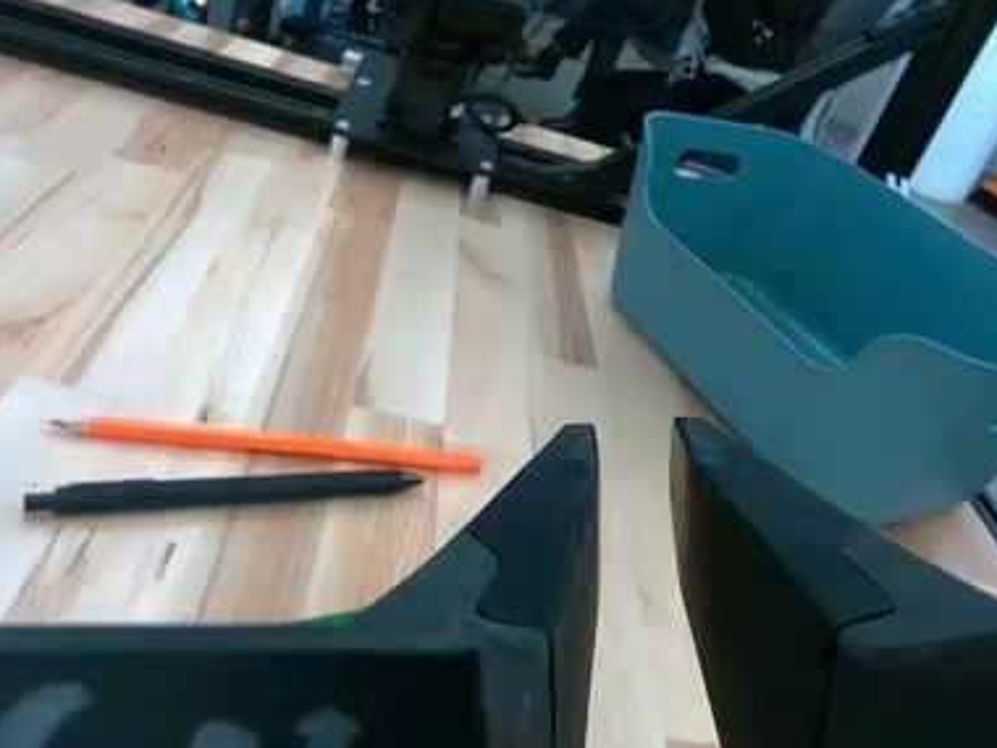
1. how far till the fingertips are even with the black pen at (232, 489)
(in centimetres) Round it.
18 cm forward.
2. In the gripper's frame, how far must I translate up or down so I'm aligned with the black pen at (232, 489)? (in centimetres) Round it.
12 cm down.
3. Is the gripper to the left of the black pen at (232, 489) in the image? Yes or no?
no
